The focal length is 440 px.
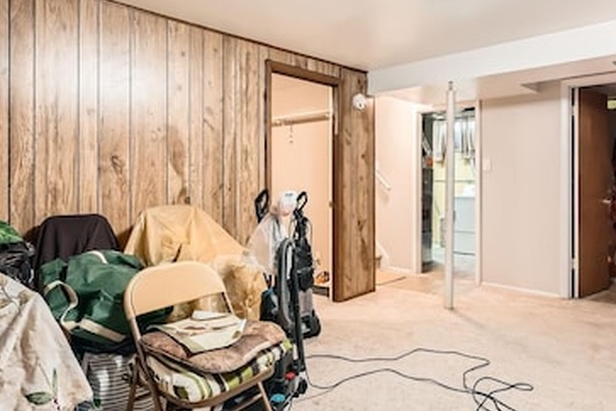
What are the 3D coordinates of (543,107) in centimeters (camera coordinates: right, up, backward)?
(229, 94, -398)

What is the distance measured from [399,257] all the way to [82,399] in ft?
13.9

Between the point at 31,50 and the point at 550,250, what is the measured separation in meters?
4.23

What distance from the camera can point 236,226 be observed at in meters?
3.37

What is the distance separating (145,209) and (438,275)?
3.46 meters

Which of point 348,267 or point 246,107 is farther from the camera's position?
point 348,267

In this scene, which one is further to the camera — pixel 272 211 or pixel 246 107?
pixel 246 107

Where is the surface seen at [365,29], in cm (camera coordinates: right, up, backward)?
(42, 123, -301)

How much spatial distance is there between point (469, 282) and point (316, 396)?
2868 mm

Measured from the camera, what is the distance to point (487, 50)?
10.9 feet

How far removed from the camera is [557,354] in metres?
2.74

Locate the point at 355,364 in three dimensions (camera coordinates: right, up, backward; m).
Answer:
(0.31, -0.97, -2.78)

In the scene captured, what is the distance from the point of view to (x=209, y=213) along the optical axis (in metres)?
3.20

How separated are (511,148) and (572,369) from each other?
237cm

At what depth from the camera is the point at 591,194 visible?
13.0ft

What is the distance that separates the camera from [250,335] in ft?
6.23

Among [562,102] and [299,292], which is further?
[562,102]

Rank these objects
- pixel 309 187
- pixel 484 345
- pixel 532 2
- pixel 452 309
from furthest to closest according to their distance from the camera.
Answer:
pixel 309 187, pixel 452 309, pixel 484 345, pixel 532 2

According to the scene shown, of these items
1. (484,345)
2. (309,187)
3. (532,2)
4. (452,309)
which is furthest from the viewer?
(309,187)

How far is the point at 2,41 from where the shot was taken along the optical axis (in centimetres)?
238

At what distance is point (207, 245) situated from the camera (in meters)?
2.70

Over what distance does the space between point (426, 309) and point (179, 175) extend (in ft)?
7.60

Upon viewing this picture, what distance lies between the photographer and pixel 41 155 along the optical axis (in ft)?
8.29
